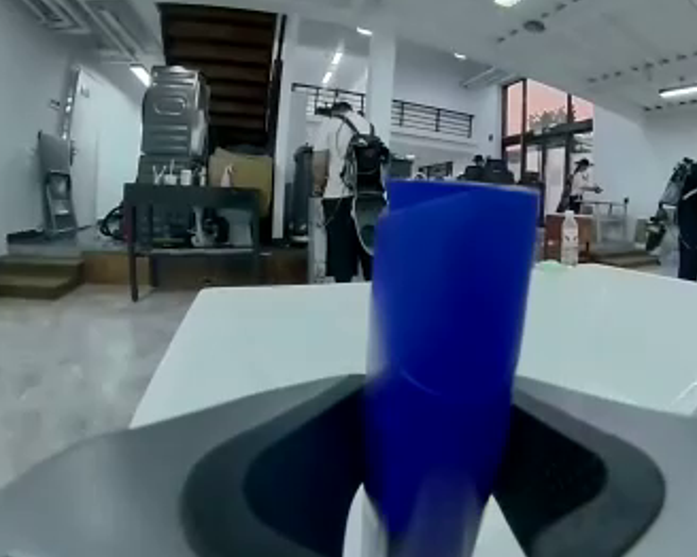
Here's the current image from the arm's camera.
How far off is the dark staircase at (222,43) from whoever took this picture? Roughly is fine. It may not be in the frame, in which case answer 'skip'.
3.0 m
